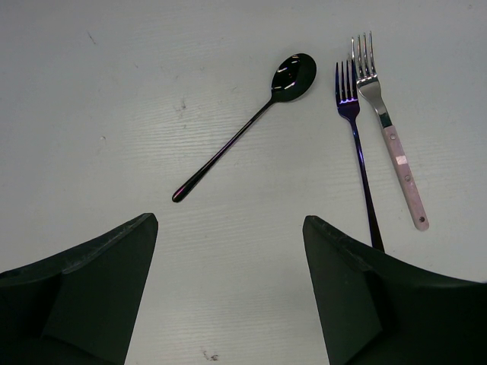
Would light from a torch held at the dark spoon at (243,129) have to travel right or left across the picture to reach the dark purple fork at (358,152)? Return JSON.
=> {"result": "right"}
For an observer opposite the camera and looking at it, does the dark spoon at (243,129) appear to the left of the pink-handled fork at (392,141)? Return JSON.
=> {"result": "no"}
